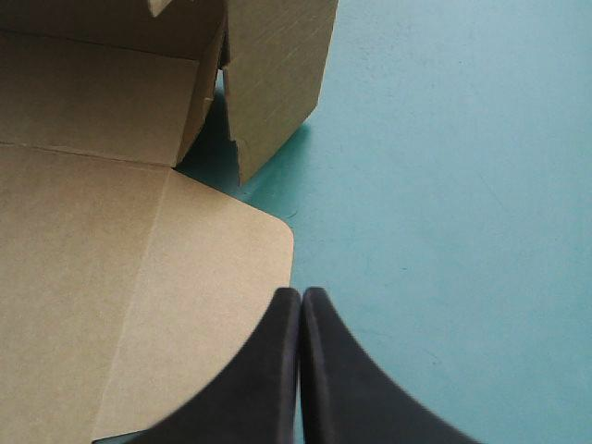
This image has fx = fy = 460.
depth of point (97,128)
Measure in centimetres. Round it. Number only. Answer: 34
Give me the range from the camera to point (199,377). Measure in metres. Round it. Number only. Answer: 0.27
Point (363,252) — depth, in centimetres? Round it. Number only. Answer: 33
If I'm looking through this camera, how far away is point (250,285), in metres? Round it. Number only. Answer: 0.30
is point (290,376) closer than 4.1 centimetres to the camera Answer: no
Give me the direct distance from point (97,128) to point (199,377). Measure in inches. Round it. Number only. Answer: 8
